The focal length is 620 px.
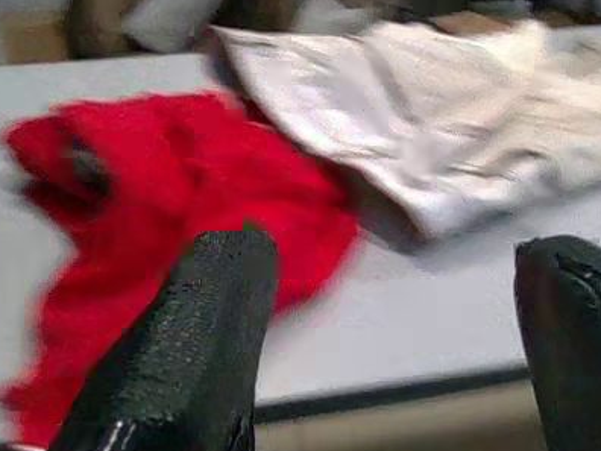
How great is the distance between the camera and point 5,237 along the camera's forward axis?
44.1 centimetres

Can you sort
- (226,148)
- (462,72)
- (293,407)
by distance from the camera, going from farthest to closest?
(462,72)
(226,148)
(293,407)

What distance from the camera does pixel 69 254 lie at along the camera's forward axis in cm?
41.5

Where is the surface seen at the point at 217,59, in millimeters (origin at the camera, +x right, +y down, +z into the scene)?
(-75, -152, 571)

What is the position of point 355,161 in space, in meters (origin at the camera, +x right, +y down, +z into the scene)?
(0.039, -0.044, 0.425)

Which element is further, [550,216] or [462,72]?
[462,72]

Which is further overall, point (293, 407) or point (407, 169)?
point (407, 169)

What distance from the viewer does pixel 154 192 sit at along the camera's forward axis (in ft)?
1.159

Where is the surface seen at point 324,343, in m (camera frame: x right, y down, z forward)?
(0.013, 0.062, 0.324)

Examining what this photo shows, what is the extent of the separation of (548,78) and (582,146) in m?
0.275

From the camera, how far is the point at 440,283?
363 mm

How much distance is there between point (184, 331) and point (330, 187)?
14.17 inches

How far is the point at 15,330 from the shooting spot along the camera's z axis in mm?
349

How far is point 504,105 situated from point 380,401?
1.158 ft

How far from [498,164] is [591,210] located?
0.240 feet

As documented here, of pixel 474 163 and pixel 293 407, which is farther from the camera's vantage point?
pixel 474 163

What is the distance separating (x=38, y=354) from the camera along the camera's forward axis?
0.299 m

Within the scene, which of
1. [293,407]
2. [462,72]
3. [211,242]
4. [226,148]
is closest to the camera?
[211,242]

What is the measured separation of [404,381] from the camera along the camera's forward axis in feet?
0.973

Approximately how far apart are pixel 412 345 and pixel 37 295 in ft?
0.728

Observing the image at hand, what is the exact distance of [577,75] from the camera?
2.273ft

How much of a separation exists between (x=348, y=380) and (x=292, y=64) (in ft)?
1.113

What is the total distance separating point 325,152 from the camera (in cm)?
45.4
